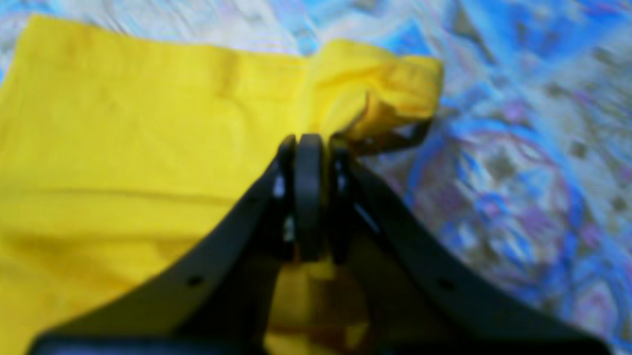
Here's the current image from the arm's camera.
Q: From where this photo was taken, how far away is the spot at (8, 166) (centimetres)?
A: 14.9 centimetres
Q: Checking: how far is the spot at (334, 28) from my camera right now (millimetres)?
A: 157 millimetres
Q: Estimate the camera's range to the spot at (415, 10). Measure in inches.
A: 6.1 inches
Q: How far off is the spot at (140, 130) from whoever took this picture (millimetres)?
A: 157 millimetres
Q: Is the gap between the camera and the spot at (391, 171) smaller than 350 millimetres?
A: yes
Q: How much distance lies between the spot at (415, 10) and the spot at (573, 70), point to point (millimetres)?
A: 88 millimetres
